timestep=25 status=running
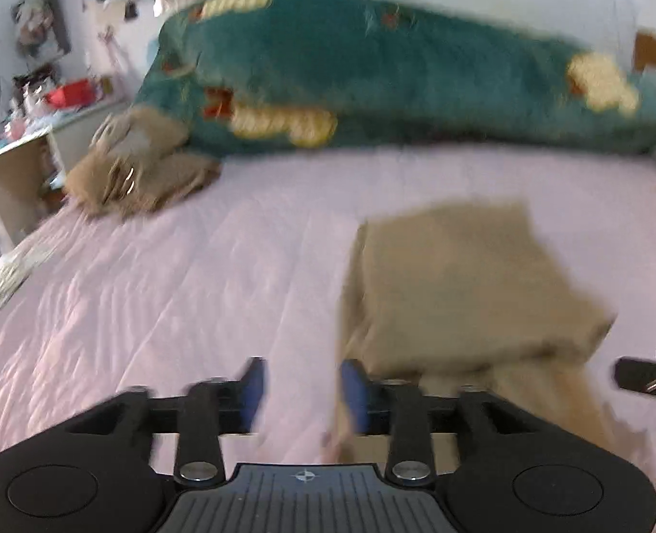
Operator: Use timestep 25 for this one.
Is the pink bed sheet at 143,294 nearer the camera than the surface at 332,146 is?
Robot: yes
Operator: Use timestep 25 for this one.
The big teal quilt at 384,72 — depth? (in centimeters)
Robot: about 61.5 cm
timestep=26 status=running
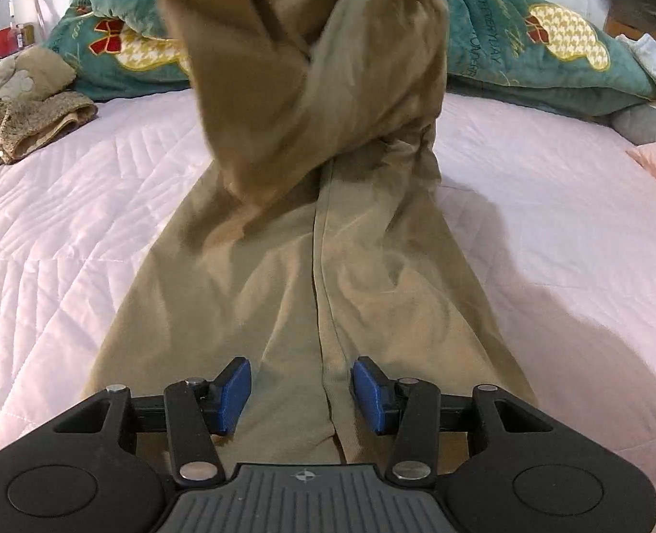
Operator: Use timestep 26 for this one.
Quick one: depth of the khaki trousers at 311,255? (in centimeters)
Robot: about 20.1 cm
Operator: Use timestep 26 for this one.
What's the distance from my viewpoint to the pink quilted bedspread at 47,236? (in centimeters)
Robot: about 23.3 cm
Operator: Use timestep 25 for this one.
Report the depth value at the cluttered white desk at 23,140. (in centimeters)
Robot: about 91.3 cm
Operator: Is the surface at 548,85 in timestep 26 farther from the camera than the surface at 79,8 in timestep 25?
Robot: no
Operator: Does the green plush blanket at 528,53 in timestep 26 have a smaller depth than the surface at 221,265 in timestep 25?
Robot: no
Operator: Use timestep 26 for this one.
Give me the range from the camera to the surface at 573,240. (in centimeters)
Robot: about 27.7 cm
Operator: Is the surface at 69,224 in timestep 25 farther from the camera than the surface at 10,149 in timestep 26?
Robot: yes
